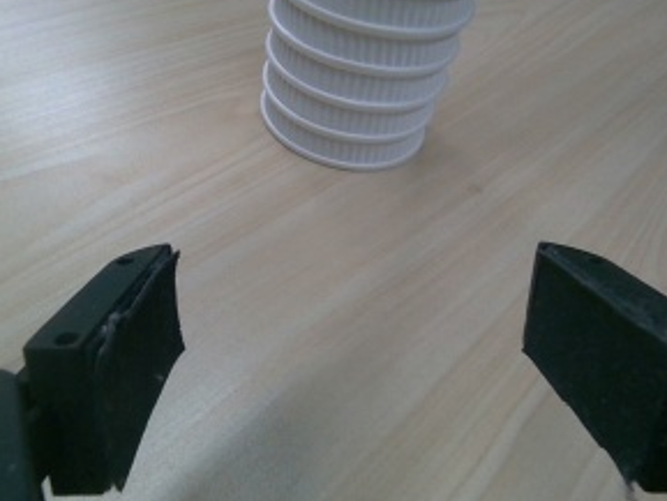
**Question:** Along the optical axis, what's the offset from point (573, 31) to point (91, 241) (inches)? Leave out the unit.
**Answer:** -8

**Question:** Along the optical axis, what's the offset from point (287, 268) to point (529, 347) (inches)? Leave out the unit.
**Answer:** -3

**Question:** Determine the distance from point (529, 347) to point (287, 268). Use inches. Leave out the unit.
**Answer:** 4

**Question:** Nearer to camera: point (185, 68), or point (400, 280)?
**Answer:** point (400, 280)

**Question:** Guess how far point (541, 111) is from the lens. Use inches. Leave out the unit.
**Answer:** 11

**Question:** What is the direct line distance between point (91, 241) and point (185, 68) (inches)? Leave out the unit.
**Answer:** 5

